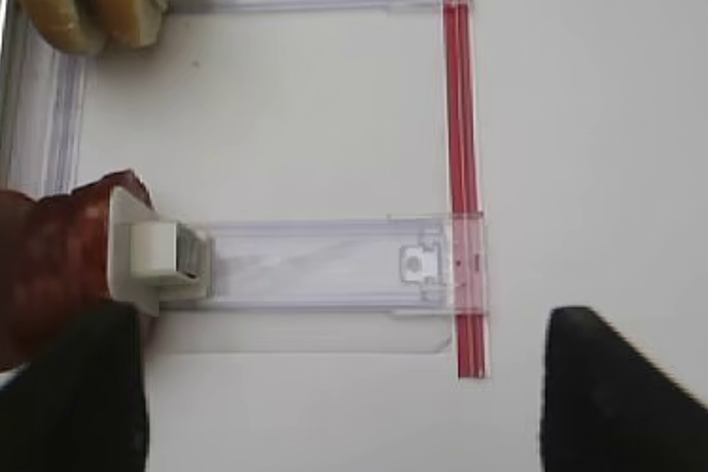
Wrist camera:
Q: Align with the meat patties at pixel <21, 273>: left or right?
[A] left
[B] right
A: A
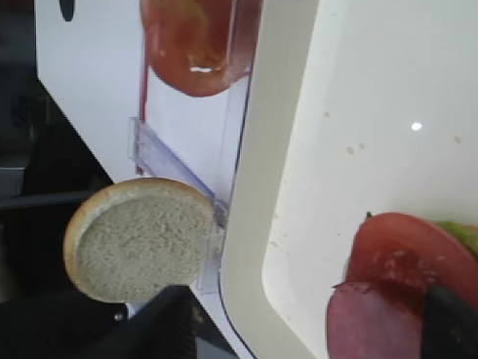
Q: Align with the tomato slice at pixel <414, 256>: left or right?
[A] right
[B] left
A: A
